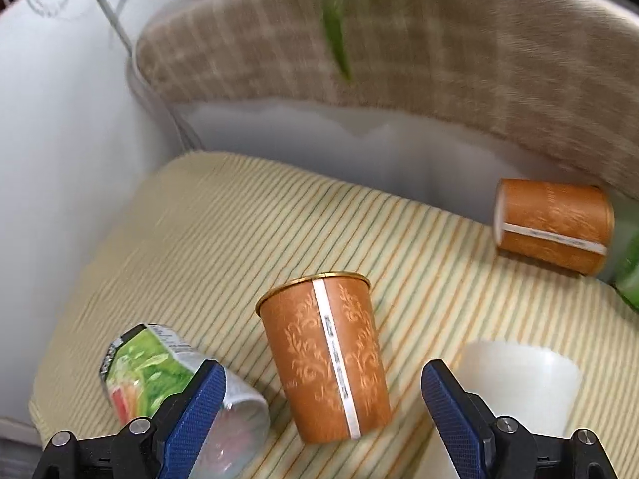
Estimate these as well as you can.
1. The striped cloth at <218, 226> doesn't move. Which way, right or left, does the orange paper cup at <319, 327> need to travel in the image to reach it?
left
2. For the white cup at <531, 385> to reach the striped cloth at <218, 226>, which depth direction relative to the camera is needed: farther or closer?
farther
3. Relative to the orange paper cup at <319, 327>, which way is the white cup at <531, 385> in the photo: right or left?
right
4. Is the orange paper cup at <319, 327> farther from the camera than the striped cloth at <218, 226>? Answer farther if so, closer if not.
closer
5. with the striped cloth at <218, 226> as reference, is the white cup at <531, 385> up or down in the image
down
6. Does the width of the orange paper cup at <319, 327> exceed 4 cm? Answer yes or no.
yes
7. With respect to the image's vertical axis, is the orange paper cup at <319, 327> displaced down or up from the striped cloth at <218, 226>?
down
